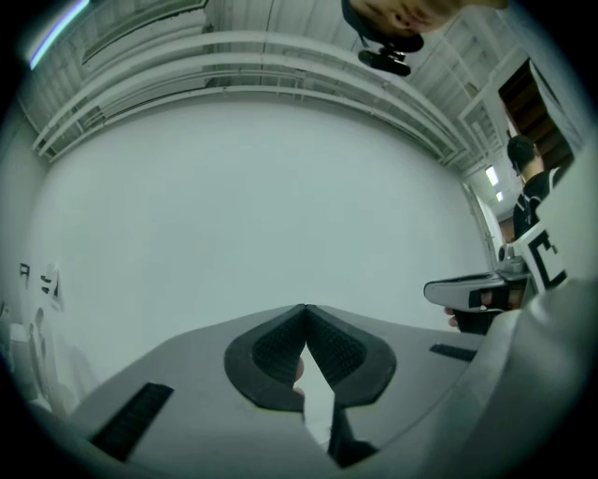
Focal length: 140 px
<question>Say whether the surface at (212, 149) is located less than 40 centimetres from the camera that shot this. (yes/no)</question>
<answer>no</answer>
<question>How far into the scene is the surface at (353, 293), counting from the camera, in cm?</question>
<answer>51.8 centimetres</answer>
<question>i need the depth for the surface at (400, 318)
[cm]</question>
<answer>51.3 centimetres</answer>
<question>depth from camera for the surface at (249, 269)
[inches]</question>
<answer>18.7 inches</answer>
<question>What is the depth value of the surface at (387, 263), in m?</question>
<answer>0.599 metres</answer>
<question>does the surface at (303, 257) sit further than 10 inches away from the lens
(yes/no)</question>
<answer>yes</answer>
